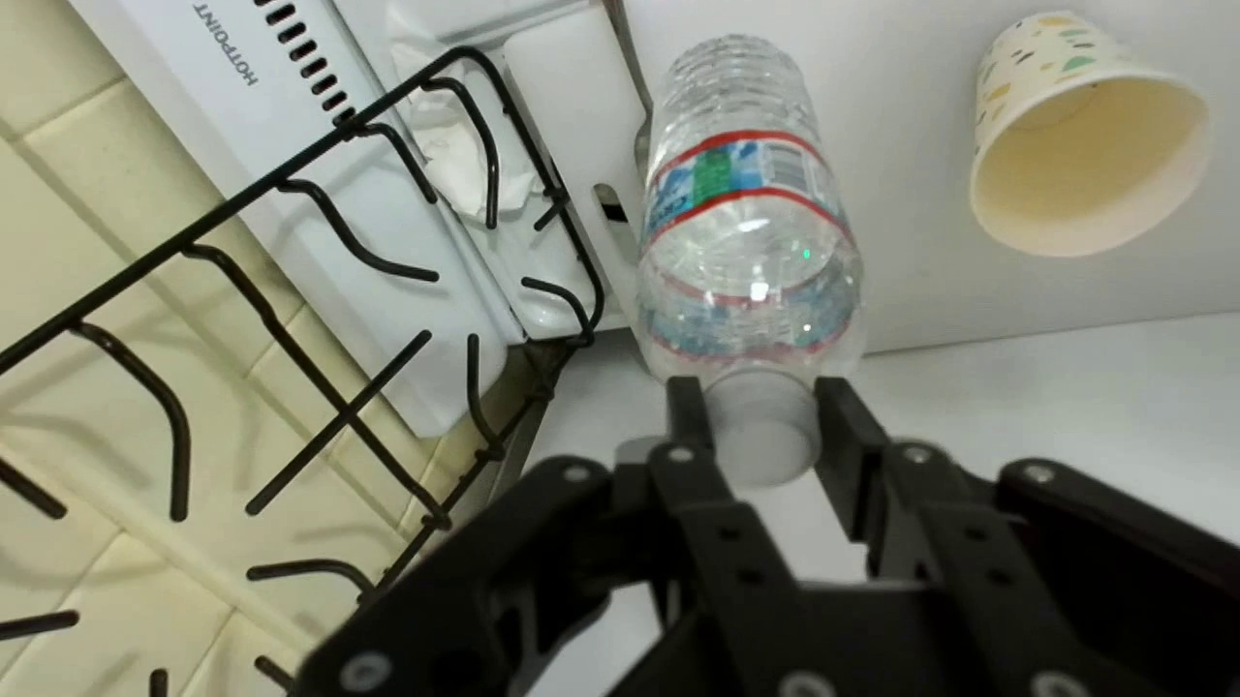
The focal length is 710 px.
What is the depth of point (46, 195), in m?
0.345
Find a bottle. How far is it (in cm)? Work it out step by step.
Pixel: (751, 259)
Edges: (639, 262), (858, 256)
Apparent size = √((858 - 639)² + (262 - 256)²) = 219 px
Actual size ≈ 5.7 cm
Distance from the camera = focal length · actual size / apparent size = 710 · 5.7 / 219 = 18.5 cm
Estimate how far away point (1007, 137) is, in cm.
34.7
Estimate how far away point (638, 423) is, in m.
0.578
